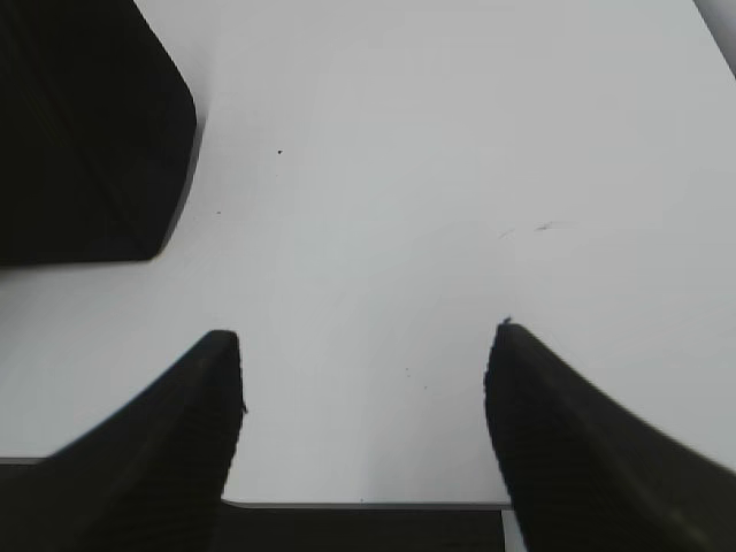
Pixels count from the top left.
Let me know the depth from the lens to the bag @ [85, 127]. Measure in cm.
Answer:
33.5
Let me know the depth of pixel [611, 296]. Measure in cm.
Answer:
33.9
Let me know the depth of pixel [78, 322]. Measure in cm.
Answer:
37.6
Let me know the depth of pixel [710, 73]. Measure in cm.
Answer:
43.6
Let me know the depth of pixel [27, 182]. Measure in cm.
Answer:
34.5
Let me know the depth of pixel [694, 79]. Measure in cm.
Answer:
43.4
